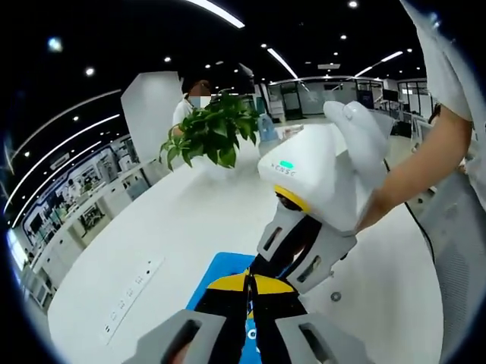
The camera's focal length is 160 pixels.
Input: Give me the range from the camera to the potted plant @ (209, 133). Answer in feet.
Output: Looking through the camera, the potted plant @ (209, 133) is about 1.6 feet away.
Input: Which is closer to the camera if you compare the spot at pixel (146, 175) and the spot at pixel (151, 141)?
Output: When the spot at pixel (146, 175) and the spot at pixel (151, 141) are compared by distance to the camera, the closer is the spot at pixel (151, 141).
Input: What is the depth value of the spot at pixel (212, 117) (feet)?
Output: The depth of the spot at pixel (212, 117) is 1.5 feet.
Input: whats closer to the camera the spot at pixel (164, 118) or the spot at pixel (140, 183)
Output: Looking at the spot at pixel (164, 118) and the spot at pixel (140, 183), the camera sits closer to the spot at pixel (164, 118).
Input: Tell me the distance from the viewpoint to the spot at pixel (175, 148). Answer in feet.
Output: The depth at the spot at pixel (175, 148) is 1.6 feet.
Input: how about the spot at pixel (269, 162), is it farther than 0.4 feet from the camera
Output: No.
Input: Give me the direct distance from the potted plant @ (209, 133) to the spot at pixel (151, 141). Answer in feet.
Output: The Euclidean distance from the potted plant @ (209, 133) to the spot at pixel (151, 141) measures 8.6 feet.
